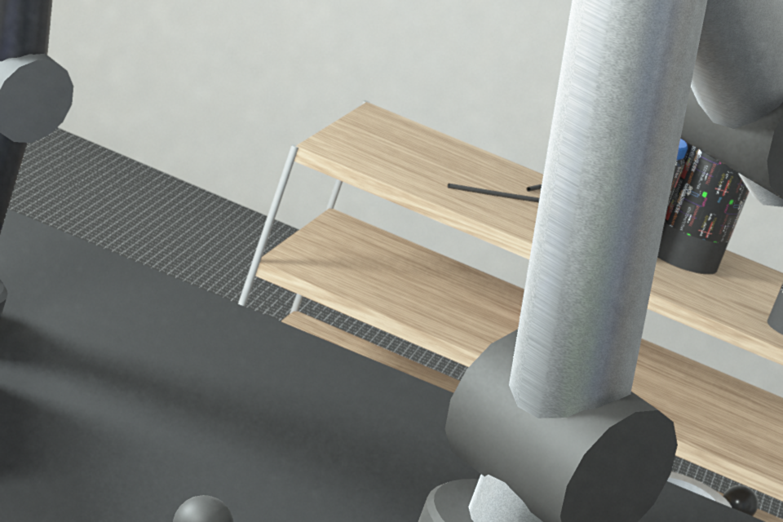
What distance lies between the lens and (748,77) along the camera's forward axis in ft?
5.529

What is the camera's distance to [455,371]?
4.326 metres

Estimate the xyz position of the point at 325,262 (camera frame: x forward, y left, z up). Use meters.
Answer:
(2.843, 0.076, -0.001)

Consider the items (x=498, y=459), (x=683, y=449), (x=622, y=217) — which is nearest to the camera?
(x=622, y=217)

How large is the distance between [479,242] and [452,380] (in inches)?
64.39

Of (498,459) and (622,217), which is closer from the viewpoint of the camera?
(622,217)

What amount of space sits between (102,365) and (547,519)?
1.230 ft

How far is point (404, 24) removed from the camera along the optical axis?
15.076 feet

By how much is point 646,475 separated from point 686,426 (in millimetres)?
1058

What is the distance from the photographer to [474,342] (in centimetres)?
276.2

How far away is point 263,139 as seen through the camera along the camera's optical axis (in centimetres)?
472.5

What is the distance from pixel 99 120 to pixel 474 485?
313.3 cm

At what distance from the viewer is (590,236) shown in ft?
5.185

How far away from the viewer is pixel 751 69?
1.677 metres

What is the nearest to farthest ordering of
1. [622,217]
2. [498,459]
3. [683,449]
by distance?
[622,217] < [498,459] < [683,449]

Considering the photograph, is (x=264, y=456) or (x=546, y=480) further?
(x=264, y=456)

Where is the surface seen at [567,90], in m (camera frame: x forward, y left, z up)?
(1.554, -0.110, 0.106)

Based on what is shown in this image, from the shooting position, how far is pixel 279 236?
4.675 m

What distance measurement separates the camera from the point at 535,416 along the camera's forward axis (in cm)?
165.7

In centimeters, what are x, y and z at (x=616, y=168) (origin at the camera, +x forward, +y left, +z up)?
(155.4, -14.1, 5.8)

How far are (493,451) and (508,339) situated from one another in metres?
0.080

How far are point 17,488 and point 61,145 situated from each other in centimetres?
317.8

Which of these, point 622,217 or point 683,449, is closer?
point 622,217
